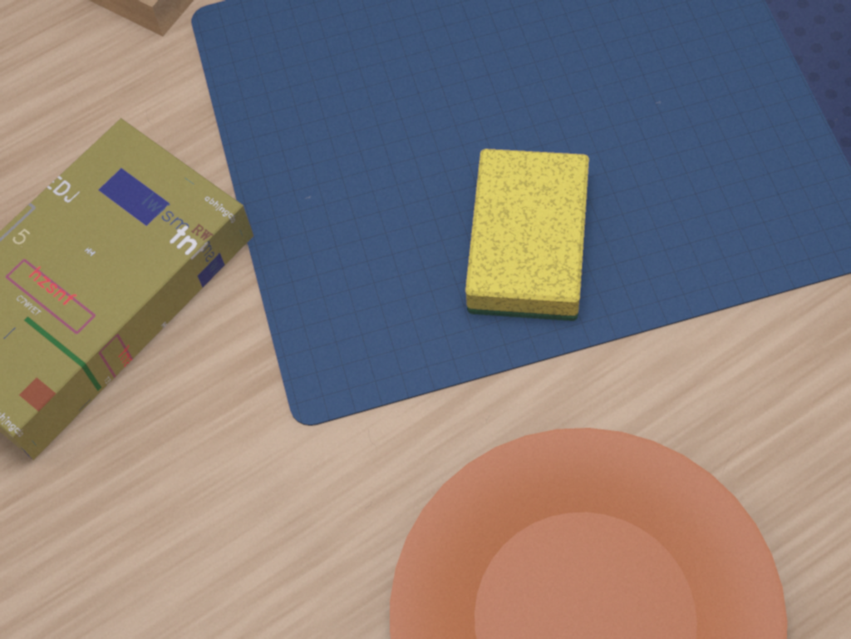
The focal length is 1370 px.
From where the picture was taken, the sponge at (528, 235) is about 30.2 inches away.
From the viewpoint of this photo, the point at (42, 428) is 29.1 inches away.
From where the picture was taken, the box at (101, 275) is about 29.9 inches away.
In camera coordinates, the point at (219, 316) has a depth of 31.0 inches.
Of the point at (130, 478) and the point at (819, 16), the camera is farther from the point at (819, 16).
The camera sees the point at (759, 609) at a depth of 26.7 inches.
